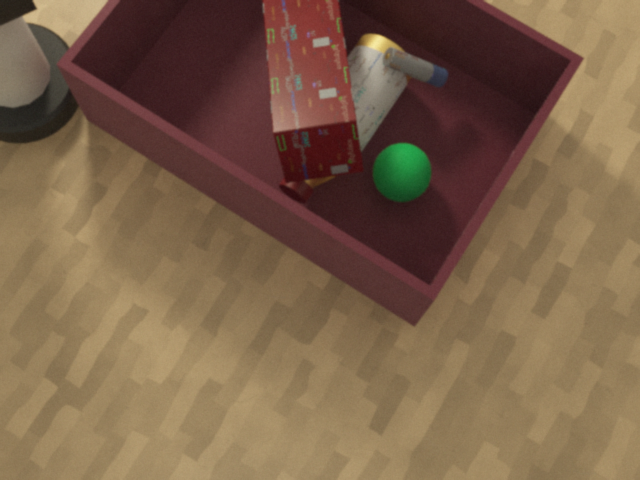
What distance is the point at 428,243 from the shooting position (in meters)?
0.857

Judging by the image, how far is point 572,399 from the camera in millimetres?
824

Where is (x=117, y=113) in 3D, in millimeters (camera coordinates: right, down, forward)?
(-180, -112, 792)

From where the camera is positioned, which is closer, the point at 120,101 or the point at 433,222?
the point at 120,101

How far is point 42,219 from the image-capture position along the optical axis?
2.804 ft

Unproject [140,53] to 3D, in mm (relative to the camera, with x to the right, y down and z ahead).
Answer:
(-178, -185, 886)

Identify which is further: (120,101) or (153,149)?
(153,149)

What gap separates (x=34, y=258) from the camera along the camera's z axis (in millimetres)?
844

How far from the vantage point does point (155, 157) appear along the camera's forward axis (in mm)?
852

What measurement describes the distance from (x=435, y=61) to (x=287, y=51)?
0.638 feet

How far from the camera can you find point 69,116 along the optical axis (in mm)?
873

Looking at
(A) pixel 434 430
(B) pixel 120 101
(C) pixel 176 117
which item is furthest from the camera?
(C) pixel 176 117

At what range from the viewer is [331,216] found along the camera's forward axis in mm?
861

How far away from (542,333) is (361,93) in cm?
28.2

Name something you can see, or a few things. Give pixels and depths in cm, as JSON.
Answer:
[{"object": "ball", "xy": [402, 172], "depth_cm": 81.9}]

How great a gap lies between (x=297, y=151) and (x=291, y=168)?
2.2 centimetres

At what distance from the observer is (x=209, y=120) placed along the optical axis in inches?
34.82

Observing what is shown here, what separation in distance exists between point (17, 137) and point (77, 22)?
0.468 ft
